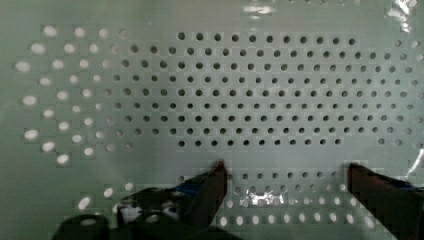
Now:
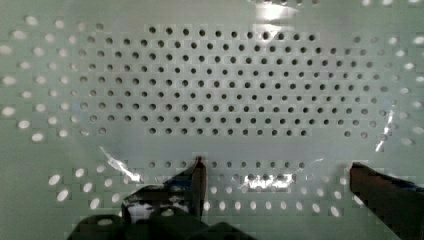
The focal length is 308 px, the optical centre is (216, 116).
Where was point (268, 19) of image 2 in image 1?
out of view
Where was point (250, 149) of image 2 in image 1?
out of view
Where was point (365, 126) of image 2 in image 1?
out of view
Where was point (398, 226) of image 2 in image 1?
on the gripper
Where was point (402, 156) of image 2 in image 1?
out of view
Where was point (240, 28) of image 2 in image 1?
out of view
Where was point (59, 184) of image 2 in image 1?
out of view
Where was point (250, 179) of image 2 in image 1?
out of view
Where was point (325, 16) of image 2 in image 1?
out of view
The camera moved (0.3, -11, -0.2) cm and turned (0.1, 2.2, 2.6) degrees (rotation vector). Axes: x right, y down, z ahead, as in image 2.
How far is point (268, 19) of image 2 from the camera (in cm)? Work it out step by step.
Same point in image 1: out of view, so can't triangulate
Estimated depth ~ 16.8 cm
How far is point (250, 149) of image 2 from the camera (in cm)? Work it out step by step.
Same point in image 1: out of view, so can't triangulate
Estimated depth ~ 17.4 cm
